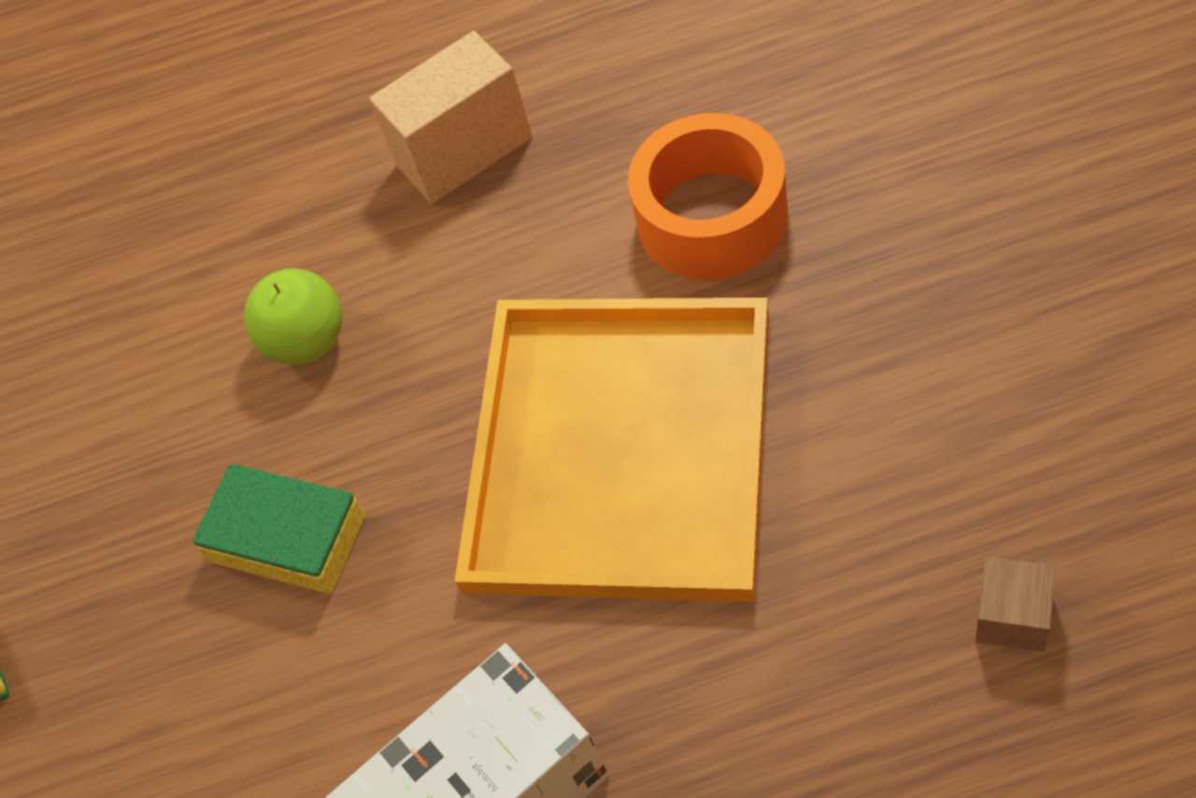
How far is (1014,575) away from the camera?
872mm

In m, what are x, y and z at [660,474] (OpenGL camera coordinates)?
(0.039, -0.047, -0.974)

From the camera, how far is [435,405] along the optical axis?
3.378 ft

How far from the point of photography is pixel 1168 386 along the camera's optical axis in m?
0.954

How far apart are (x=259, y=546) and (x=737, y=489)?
0.295 meters

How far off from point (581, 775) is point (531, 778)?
0.155 ft

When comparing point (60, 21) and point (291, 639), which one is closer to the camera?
point (291, 639)

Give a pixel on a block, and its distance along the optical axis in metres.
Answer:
[1016, 604], 0.863 metres

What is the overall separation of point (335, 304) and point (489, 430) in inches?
5.57

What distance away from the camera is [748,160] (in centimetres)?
106.0

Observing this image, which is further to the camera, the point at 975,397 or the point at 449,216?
the point at 449,216

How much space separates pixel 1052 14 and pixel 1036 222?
0.185m

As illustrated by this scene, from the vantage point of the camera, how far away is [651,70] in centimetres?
115.0

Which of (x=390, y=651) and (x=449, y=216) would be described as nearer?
(x=390, y=651)

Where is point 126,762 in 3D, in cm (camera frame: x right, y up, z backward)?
(-28.1, -21.7, -93.4)

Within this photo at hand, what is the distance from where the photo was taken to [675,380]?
100.7cm

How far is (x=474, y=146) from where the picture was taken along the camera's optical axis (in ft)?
3.615

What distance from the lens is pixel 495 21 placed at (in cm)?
120.0
